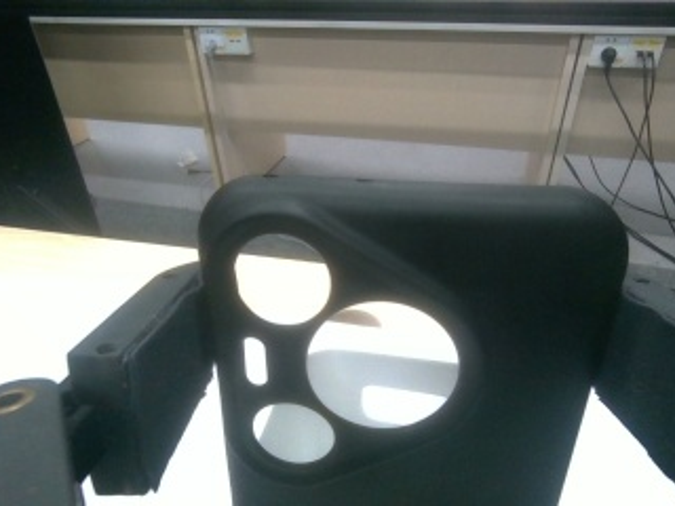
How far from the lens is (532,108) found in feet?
4.495

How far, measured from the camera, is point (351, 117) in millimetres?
1538

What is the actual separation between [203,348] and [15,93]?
1.446m

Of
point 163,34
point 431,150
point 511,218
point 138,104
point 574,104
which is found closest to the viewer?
point 511,218

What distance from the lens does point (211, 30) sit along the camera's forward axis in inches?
57.26

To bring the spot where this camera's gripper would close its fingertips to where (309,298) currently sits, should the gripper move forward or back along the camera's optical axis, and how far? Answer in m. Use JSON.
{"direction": "forward", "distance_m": 0.275}

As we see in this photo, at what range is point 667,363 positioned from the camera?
0.237ft

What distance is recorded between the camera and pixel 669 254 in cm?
150.9

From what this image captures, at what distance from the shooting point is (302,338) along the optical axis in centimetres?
8.8

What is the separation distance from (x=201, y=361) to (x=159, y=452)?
19 millimetres

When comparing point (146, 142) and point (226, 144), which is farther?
point (146, 142)

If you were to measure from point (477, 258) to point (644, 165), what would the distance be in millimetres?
1613

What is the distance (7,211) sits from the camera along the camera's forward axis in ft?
4.483

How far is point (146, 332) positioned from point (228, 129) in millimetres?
1699

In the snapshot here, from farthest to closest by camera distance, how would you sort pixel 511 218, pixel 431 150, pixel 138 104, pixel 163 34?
pixel 431 150 → pixel 138 104 → pixel 163 34 → pixel 511 218

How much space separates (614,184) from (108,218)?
188.7cm

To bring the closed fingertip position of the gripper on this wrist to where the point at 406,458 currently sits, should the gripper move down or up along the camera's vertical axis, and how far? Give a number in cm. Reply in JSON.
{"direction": "down", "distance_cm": 3.4}

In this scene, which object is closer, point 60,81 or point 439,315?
point 439,315

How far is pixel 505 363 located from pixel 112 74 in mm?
1865

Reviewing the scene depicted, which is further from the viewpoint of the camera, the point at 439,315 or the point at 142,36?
the point at 142,36

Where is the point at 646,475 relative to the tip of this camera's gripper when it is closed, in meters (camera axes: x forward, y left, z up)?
(0.133, -0.158, -0.117)

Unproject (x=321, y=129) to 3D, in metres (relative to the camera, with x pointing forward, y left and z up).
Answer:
(1.590, 0.053, 0.427)

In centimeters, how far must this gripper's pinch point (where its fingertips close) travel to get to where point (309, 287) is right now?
29.1

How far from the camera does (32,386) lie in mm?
65

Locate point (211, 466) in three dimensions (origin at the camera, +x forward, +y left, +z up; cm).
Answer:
(25.6, 6.9, -11.9)

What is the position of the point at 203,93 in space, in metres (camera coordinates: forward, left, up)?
(1.591, 0.459, 0.548)

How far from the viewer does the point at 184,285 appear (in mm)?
87
